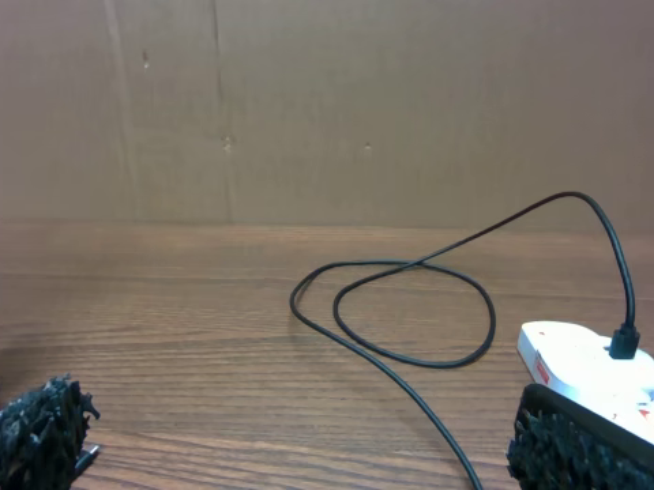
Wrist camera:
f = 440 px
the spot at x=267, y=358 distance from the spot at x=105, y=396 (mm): 131
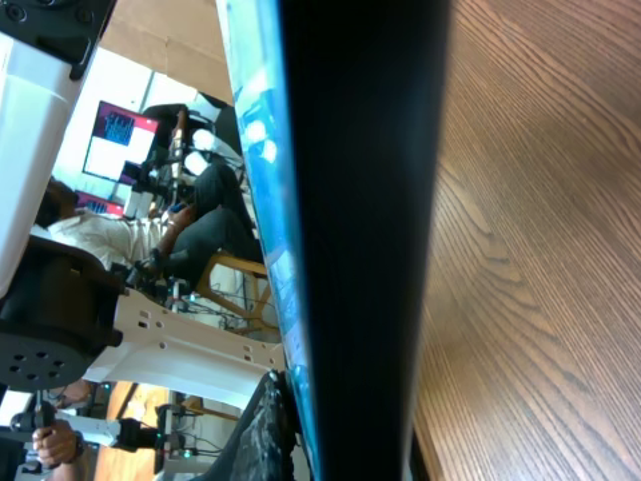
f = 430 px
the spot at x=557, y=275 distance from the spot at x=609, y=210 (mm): 71
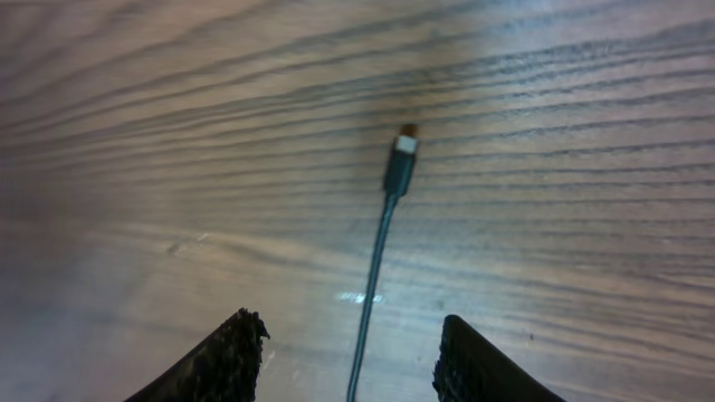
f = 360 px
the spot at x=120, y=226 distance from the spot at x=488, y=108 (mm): 218
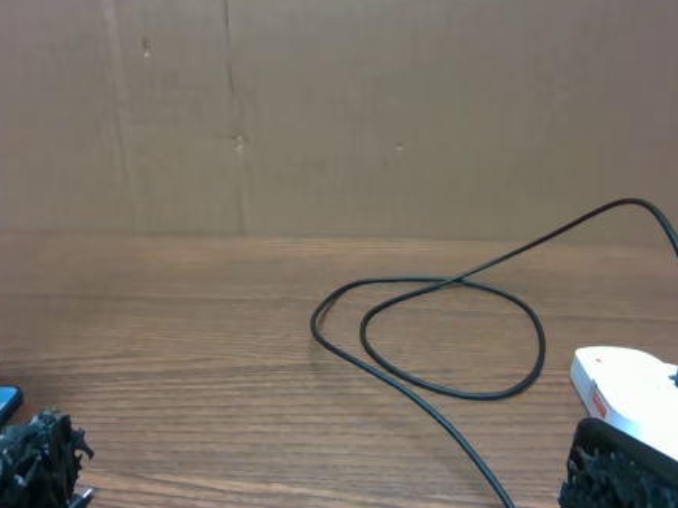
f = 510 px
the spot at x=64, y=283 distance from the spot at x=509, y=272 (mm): 477
